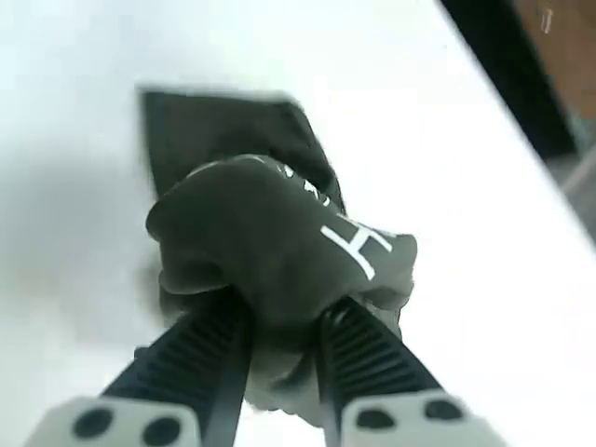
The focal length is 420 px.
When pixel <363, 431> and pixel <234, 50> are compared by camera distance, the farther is pixel <234, 50>.
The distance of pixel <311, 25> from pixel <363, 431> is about 33cm.
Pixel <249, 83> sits 31cm from the camera.
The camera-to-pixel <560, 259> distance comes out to 38cm.
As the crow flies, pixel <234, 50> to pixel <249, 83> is 3cm.
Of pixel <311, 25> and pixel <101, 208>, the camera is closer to pixel <101, 208>.
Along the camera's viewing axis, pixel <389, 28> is 36cm out.
